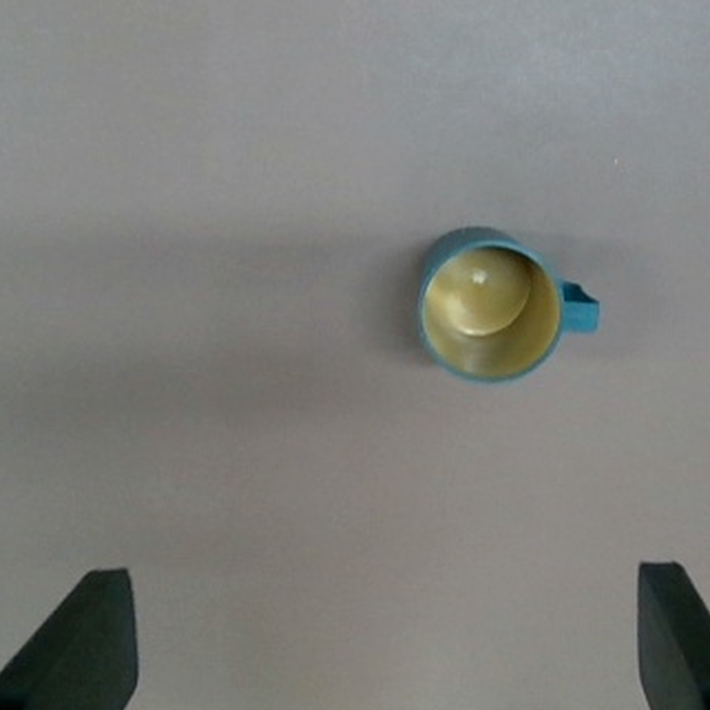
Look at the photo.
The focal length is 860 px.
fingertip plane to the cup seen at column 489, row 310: 40.8 centimetres
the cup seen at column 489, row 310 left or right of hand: right
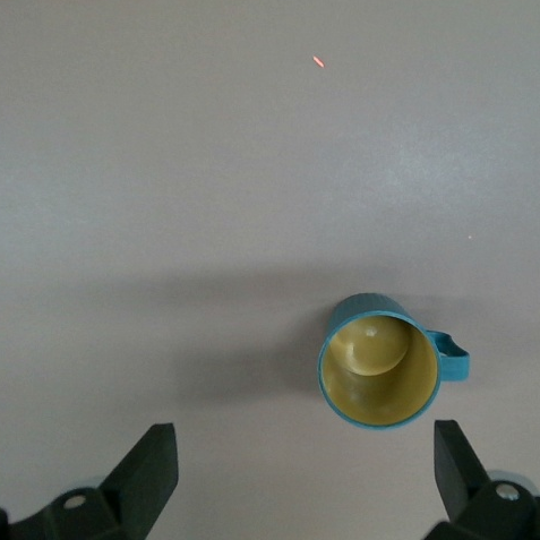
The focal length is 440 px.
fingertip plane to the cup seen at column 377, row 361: 21.1 centimetres
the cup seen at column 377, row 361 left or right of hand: right
